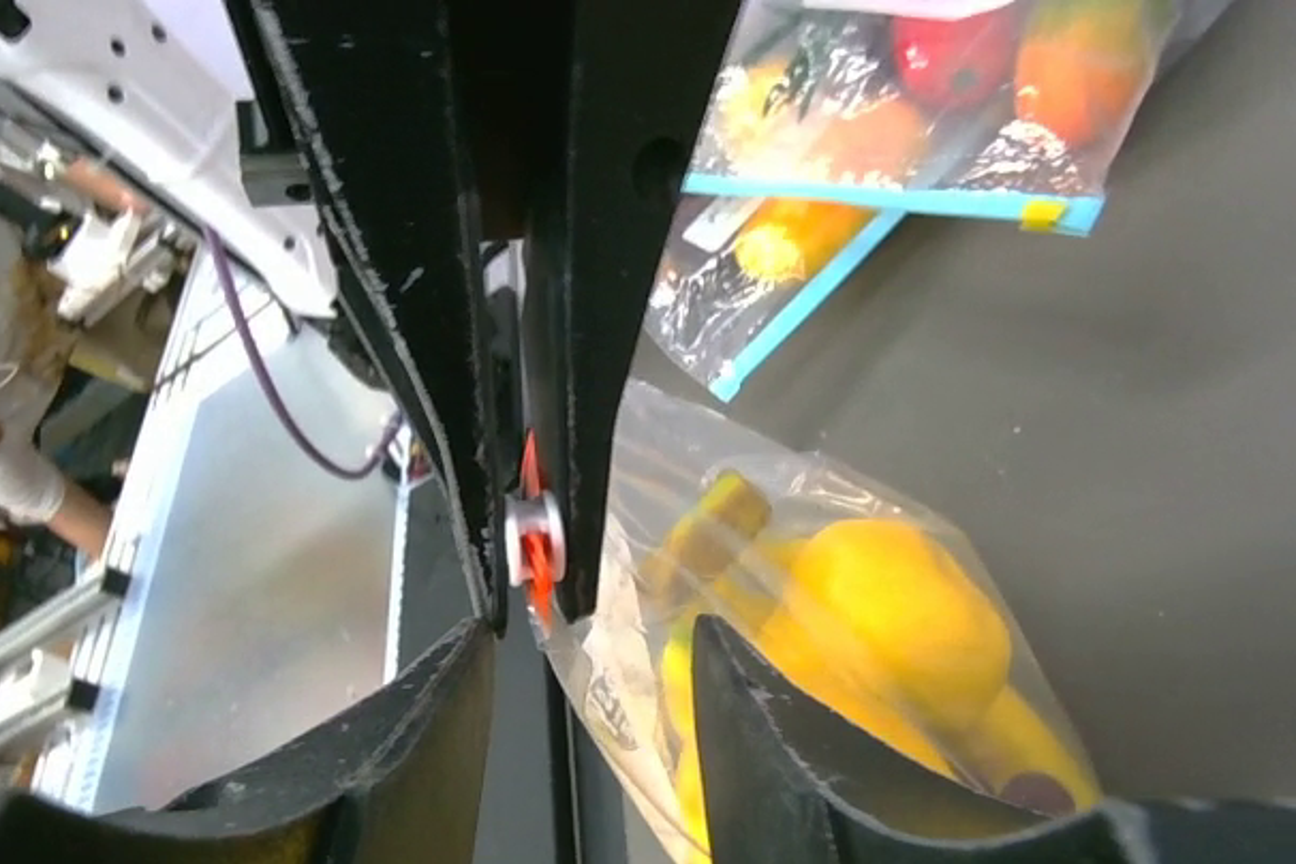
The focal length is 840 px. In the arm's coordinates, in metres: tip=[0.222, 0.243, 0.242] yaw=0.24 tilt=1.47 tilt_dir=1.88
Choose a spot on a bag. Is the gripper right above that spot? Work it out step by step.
Bag: pixel (895, 674)
Spot straight below the gripper: (590, 633)
Error right in the image ~ 0.023 m
Error up in the image ~ 0.032 m (measured parallel to the ground, though from here the point appears below the landing spot)
Image right, in the arm's axes = (cos(yaw), sin(yaw)) = (cos(0.24), sin(0.24)) = (0.971, 0.238)
Image up, in the arm's axes = (-sin(yaw), cos(yaw)) = (-0.238, 0.971)
Move = error right * image right + error up * image up = 0.023 * (0.971, 0.238) + 0.032 * (-0.238, 0.971) = (0.015, 0.037) m
New position = tip + move = (0.222, 0.243) + (0.015, 0.037) = (0.237, 0.280) m
Distance to move = sqrt(0.015**2 + 0.037**2) = 0.040 m
Lined up (within 0.02 m)? 0.040 >= 0.02, so no
